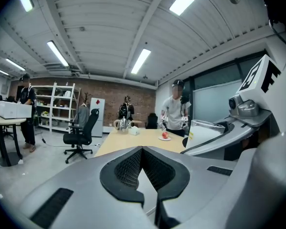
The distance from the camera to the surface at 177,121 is one hundred twenty-one centimetres.
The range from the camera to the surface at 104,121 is three hundred six centimetres.
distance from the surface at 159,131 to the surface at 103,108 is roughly two hundred twenty-five centimetres
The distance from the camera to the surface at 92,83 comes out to two hundred seventy-seven centimetres.
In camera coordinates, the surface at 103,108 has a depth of two hundred fifty-six centimetres.
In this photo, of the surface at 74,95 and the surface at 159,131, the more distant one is the surface at 74,95.
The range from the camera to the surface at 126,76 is three hundred thirty-one centimetres.
